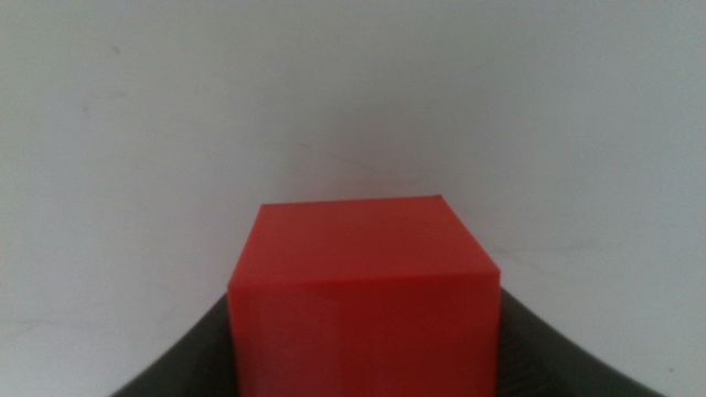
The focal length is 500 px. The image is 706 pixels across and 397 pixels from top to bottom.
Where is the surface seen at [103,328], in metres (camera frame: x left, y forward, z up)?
(0.082, 0.166, -0.043)

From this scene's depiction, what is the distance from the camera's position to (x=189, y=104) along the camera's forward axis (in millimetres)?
151

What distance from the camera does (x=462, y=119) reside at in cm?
16.4

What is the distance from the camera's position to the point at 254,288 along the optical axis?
0.304ft

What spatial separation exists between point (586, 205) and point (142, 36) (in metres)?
0.155

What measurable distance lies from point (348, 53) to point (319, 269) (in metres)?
0.080

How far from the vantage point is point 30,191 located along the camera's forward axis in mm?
153

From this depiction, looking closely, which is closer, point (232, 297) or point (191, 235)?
point (232, 297)

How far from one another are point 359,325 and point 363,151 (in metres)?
0.077

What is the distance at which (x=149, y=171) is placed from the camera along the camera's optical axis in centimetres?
15.5

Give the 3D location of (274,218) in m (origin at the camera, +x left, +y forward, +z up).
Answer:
(0.021, 0.132, -0.005)

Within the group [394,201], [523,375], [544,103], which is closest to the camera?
[523,375]

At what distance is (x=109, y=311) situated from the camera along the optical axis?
0.164 m

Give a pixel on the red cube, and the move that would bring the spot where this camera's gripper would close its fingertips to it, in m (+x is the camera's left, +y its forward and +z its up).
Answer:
[364,298], offset (0.002, -0.025, 0.012)

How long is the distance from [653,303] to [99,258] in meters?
0.195

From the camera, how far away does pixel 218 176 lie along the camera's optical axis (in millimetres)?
157

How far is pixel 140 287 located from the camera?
0.163 metres

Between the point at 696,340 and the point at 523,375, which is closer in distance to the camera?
the point at 523,375
